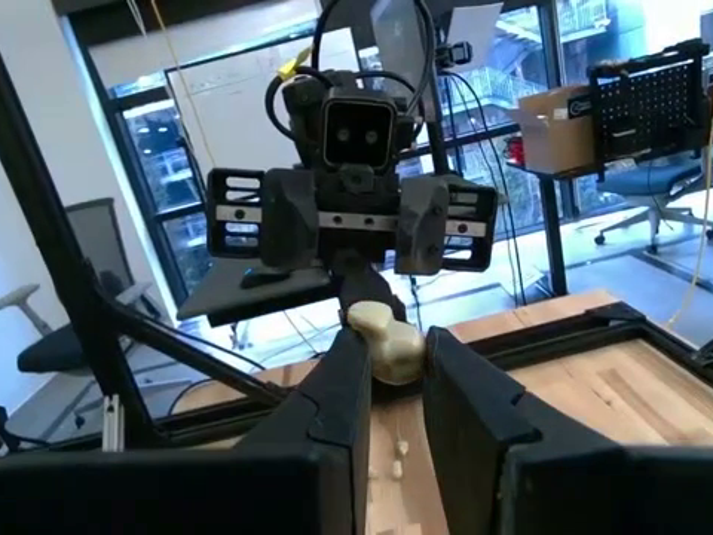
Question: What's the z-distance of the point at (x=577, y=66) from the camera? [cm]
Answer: 336.8 cm

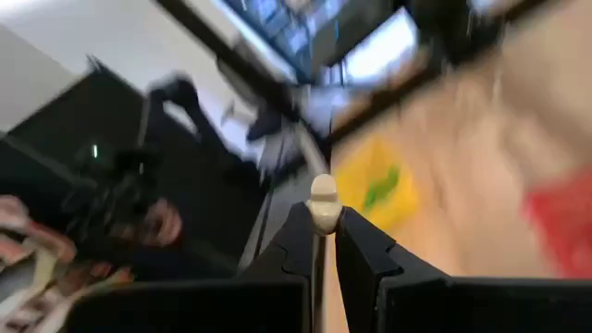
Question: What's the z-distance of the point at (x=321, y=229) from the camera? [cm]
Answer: 8.3 cm

